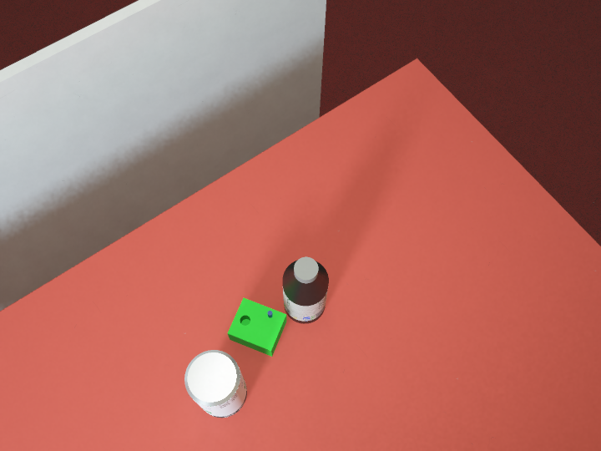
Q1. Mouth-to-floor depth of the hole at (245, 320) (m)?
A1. about 0.020 m

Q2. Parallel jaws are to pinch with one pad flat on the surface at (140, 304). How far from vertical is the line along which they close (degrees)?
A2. about 0 deg

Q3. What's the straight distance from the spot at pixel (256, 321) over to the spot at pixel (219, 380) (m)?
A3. about 0.131 m

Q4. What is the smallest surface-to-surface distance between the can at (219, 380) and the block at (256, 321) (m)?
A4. about 0.037 m

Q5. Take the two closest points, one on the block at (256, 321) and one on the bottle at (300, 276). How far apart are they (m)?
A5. about 0.006 m

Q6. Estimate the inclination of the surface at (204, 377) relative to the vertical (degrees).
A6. about 90 deg

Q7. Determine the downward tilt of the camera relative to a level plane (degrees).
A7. about 66 deg

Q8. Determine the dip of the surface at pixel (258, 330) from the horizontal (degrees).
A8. about 0 deg

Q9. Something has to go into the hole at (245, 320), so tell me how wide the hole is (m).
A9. about 0.014 m

